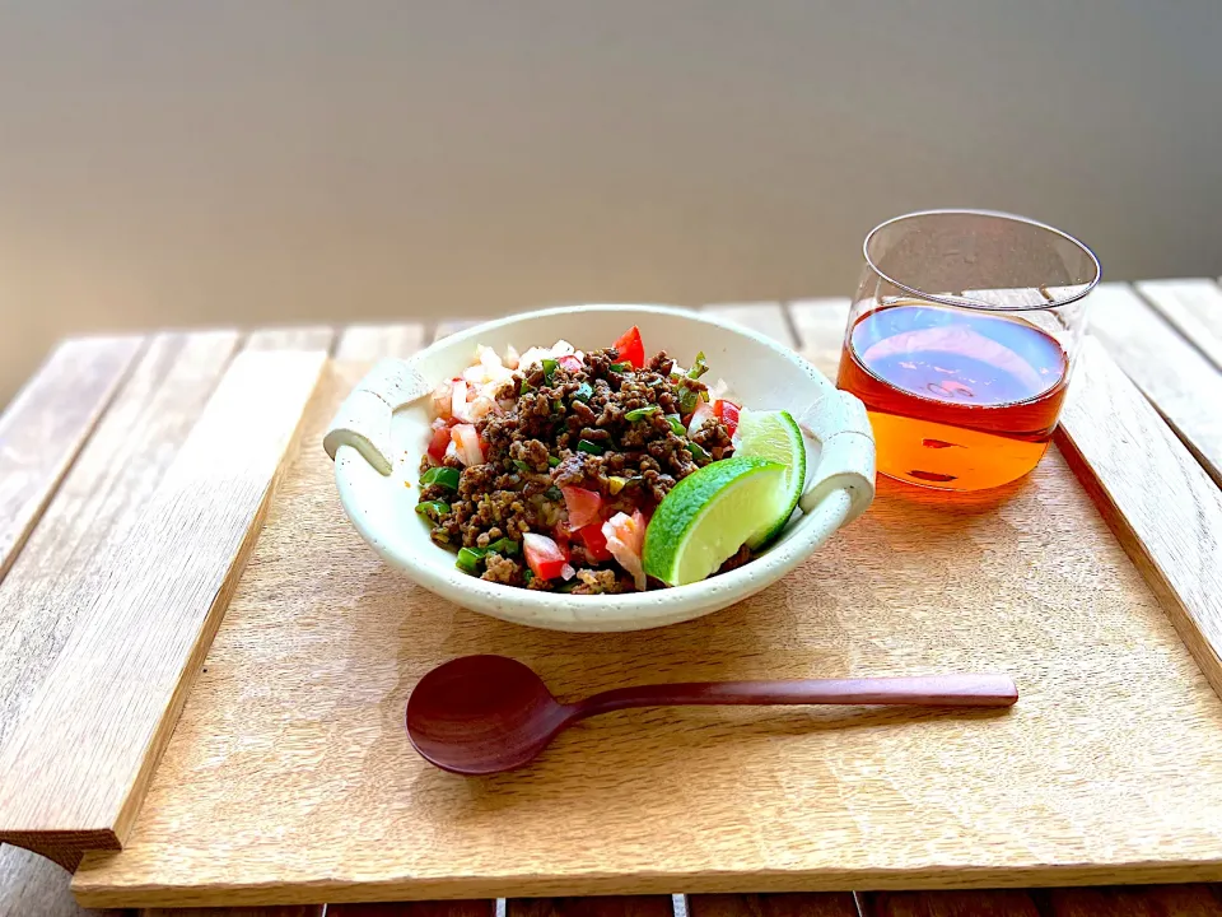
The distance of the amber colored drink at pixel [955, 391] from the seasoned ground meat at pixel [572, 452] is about 14.0 cm.
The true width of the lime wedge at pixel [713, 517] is 2.8 cm.
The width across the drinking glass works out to 8.3 cm.
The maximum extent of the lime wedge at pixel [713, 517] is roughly 5.4 cm.
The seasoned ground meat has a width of 10.2 cm.
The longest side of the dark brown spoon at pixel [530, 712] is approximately 18.8 cm.
